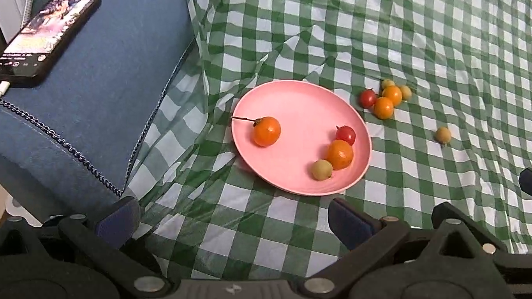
A laser rangefinder at the camera fires one pulse that strikes both the black smartphone and the pale yellow-green round fruit @ (320,169). Does the reflection off the black smartphone come back earlier?

yes

Suppose the pale yellow-green round fruit @ (320,169) and the black smartphone trade spots. Would the pale yellow-green round fruit @ (320,169) then be the one farther right in the image?

no

Mirror this picture across its horizontal midline: is the blue fabric cushion @ (97,100) now left or right of centre?

left

Suppose the black smartphone and the pale yellow-green round fruit @ (320,169) were shifted, keeping their distances from the camera, so it looked straight through both. Which would be in front, the black smartphone or the pale yellow-green round fruit @ (320,169)?

the black smartphone

If the photo is rotated 180 degrees, on which side of the pale yellow-green round fruit @ (320,169) does the black smartphone appear, left or right?

right

Reading the photo row by row from the top, which of the black smartphone or the pale yellow-green round fruit @ (320,169) would you reach first?

the black smartphone

